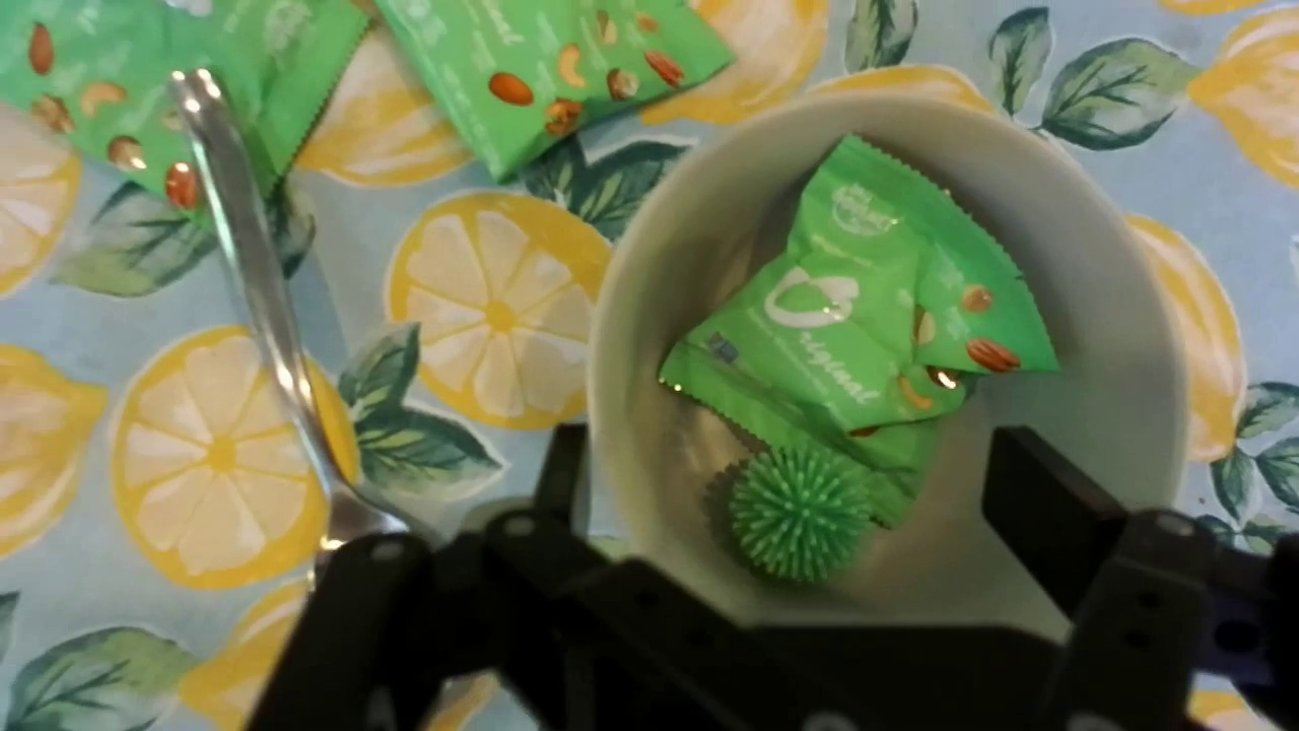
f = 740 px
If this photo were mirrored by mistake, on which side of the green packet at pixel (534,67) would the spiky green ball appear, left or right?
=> left
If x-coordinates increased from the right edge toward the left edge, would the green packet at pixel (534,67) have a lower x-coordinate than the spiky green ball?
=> no
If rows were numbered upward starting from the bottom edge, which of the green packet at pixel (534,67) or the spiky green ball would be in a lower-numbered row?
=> the spiky green ball
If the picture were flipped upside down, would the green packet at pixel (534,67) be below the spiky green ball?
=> yes
